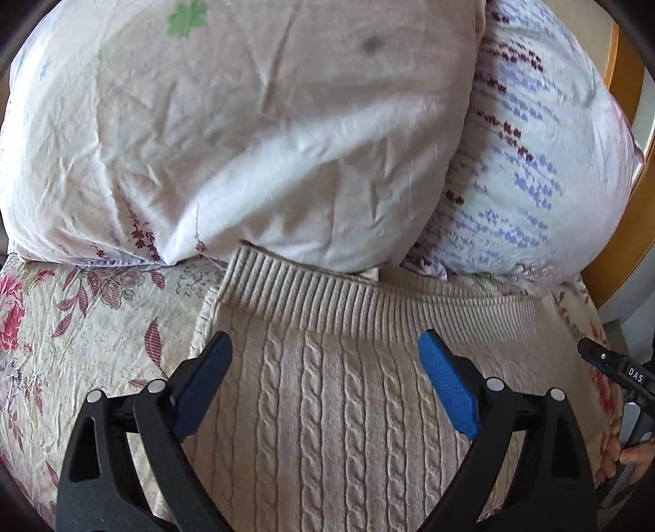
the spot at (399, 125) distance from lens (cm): 12.0
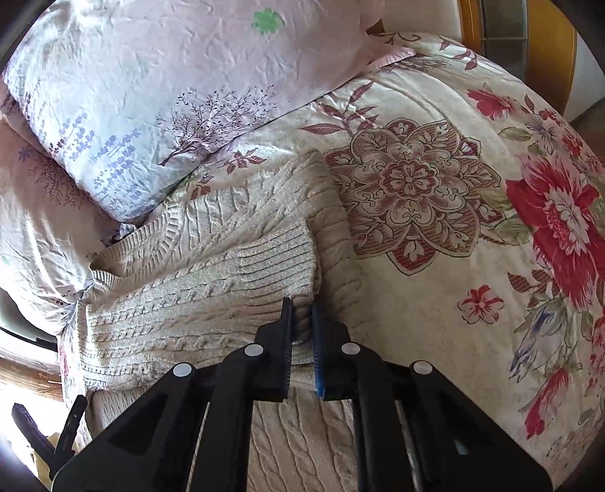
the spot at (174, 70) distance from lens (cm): 12.6
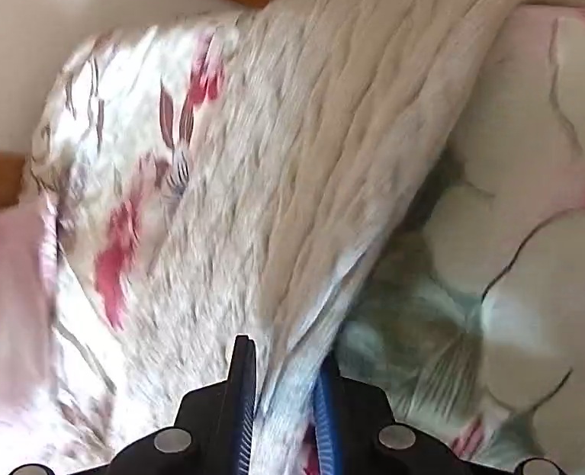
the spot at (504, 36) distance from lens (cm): 9.9
